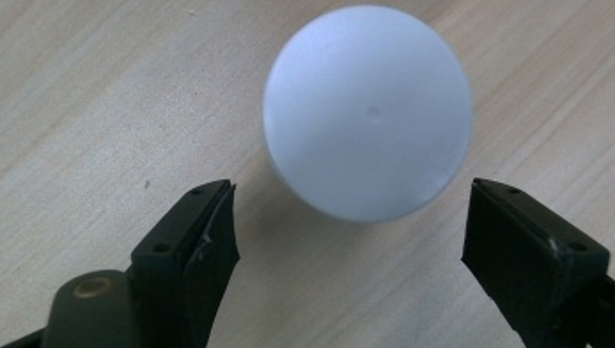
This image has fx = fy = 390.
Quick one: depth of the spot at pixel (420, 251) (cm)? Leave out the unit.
13.2
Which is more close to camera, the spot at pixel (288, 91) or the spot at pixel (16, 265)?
spot at pixel (288, 91)
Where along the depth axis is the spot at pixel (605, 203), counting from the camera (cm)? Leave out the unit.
14.1
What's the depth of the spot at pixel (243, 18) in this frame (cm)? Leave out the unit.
12.0
